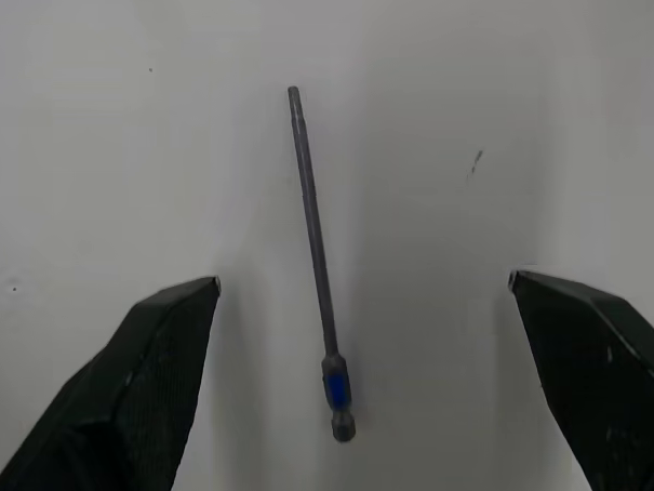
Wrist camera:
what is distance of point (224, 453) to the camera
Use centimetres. Around 11.5 cm.
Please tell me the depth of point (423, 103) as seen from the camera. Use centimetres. Point (423, 103) sits about 10.9 cm away.
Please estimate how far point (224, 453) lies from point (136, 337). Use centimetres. I'd say 6.4 cm.
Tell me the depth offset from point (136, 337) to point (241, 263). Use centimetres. 4.4 cm.
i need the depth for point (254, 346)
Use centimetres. It's about 11.2 cm away.
